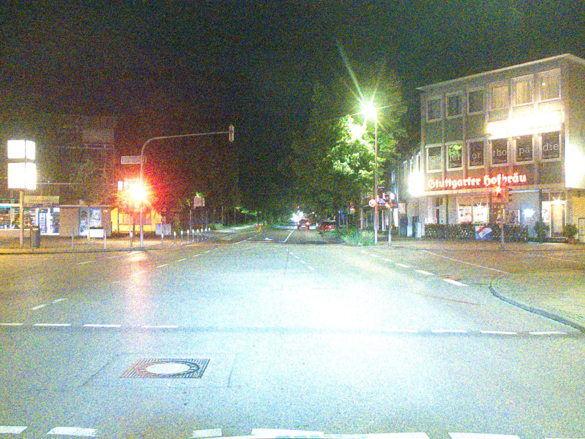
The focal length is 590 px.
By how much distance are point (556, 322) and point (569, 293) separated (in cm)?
298

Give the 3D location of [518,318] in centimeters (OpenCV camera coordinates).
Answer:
(365, 152, 955)

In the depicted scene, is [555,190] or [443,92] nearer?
[555,190]

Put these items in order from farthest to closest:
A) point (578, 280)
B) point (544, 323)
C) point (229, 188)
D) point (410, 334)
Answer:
point (229, 188)
point (578, 280)
point (544, 323)
point (410, 334)

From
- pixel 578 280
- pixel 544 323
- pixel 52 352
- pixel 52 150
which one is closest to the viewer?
pixel 52 352

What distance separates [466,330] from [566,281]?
6807mm

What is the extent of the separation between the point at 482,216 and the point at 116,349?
119 feet

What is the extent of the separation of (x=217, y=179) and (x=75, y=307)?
58.6 meters

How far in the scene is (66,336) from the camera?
763 cm

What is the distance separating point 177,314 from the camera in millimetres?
9507

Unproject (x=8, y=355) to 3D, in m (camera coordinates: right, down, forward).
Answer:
(-3.16, 1.43, 6.57)

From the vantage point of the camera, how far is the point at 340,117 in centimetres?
3801

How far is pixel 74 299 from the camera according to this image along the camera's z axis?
1108cm

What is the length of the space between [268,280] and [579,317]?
7.65 m

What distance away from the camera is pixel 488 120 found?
122 ft

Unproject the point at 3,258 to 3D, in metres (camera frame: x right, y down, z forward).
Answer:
(-11.89, 1.50, 24.23)

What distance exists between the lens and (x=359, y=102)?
40.8 meters

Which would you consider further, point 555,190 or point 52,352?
point 555,190

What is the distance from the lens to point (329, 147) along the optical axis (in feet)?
132

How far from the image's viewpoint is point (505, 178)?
36110mm

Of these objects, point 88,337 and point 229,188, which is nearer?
point 88,337

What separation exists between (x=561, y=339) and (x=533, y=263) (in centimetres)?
1407

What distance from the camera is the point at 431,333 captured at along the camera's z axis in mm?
8226
